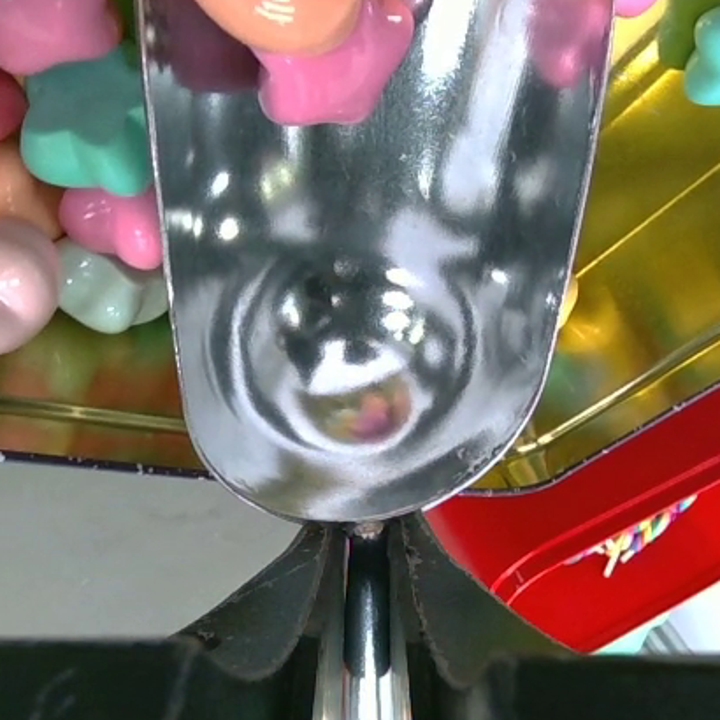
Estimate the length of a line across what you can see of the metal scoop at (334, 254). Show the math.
Actual size ~ 6.2 cm
Edges: (165, 254), (571, 254)
Size in pixels = 571 - 165 = 406 px
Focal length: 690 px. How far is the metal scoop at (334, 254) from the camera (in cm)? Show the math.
Distance = focal length * actual size / size in pixels = 690 * 6.2 / 406 = 10.5 cm
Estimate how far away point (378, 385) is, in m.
0.109
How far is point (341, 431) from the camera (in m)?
0.112
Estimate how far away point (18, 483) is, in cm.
18.1
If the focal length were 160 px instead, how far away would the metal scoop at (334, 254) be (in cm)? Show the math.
Distance = focal length * actual size / size in pixels = 160 * 6.2 / 406 = 2.4 cm
